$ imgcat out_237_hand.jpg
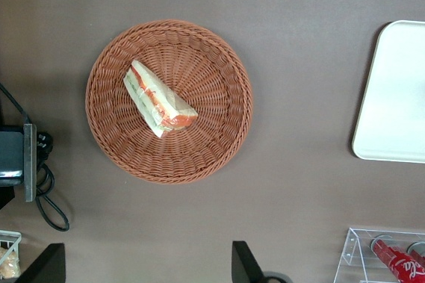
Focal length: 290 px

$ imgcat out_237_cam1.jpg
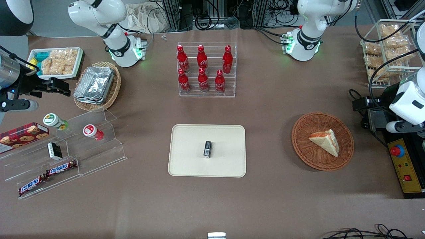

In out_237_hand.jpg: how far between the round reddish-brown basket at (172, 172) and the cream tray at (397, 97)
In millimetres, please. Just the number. 459
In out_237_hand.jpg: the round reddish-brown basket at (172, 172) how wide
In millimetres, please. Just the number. 292
